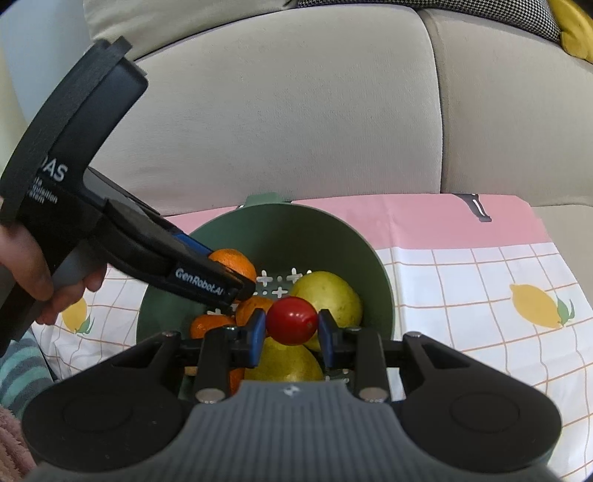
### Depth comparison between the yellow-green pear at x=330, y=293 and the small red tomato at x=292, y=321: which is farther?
yellow-green pear

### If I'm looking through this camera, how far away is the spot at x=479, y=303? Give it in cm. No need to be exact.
21

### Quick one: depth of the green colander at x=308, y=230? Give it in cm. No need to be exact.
24

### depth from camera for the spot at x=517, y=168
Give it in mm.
297

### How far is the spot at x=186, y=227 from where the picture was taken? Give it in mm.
378

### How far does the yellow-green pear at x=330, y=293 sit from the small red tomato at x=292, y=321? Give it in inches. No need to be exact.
3

